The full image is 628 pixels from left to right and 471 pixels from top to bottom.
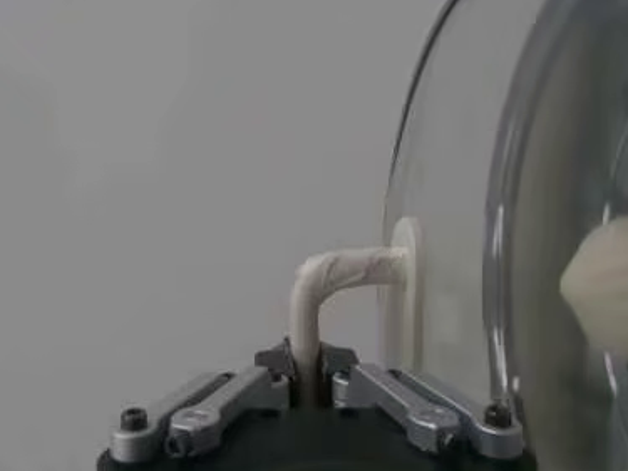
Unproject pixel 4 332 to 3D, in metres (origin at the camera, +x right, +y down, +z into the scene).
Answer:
(-0.285, 0.089, 0.484)

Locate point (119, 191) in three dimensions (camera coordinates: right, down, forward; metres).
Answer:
(-0.183, -0.041, 0.504)

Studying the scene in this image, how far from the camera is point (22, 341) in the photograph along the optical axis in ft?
1.59

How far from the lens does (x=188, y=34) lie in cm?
52.2

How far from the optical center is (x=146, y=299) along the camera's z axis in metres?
0.50

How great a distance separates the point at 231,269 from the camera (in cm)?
50.8

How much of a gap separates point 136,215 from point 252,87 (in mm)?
163

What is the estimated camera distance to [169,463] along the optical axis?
14.5 cm

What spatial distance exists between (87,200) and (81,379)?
0.16 meters

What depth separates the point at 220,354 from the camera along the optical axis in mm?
501

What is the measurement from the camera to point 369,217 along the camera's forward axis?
523 millimetres

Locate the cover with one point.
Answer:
(452, 201)

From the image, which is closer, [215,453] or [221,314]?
[215,453]

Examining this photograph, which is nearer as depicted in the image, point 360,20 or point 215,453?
point 215,453

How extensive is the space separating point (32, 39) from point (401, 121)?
1.195ft

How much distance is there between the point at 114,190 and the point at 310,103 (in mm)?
203

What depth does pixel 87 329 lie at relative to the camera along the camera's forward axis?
1.612ft
